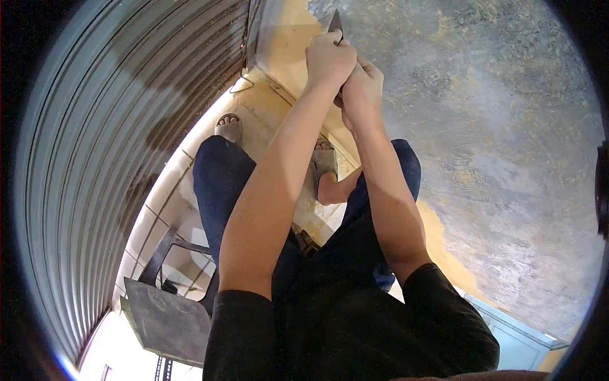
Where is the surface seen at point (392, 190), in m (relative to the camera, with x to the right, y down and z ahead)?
(0.119, 0.000, 0.276)

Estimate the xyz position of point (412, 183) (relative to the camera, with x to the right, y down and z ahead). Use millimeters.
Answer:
(196, -15, 347)

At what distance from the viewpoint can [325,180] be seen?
73.3 centimetres

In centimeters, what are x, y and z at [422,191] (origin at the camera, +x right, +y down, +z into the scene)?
(40.6, 0.1, 64.2)

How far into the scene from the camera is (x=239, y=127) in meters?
0.663

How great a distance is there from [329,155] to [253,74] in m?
0.463

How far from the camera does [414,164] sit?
34.5cm

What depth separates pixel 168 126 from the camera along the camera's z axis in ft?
1.488

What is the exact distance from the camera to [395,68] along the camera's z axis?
1.001 feet

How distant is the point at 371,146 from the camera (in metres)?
0.255

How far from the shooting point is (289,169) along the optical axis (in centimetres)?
21.4

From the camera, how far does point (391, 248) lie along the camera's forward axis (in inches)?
12.58

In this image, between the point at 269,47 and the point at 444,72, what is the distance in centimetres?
53.0

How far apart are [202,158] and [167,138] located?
1.443 feet

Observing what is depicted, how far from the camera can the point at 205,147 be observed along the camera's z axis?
0.240 meters
